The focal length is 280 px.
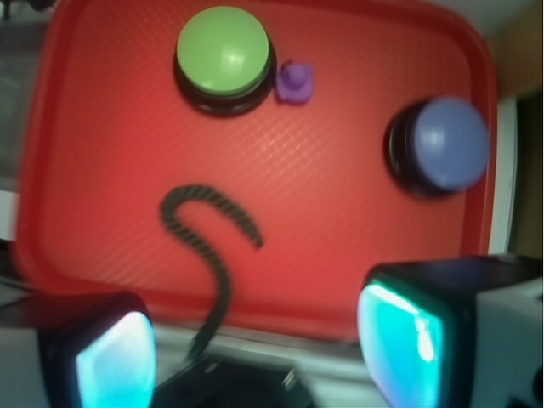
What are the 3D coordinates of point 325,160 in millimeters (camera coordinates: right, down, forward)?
(58, -41, 240)

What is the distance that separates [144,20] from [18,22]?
5.36 inches

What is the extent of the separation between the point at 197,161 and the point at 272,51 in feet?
0.35

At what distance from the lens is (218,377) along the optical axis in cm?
19.7

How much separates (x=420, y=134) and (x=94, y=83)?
0.27 metres

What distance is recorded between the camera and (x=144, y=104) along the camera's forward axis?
234 mm

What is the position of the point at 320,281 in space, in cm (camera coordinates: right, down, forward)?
(5.3, 6.2, 23.6)

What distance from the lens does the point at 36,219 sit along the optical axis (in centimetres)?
22.5

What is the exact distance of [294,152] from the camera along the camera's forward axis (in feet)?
0.78

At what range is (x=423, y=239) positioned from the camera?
0.24m

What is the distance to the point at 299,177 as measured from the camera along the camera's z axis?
0.24m

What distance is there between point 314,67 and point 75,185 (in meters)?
0.23

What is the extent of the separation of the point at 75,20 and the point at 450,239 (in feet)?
1.29

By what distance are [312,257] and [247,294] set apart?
0.06 metres

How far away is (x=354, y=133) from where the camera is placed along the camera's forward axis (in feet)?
0.79

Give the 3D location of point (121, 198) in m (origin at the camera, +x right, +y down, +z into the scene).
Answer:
(-0.114, -0.008, 0.232)

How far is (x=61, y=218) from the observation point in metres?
0.23

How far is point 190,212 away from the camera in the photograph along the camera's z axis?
0.23 m
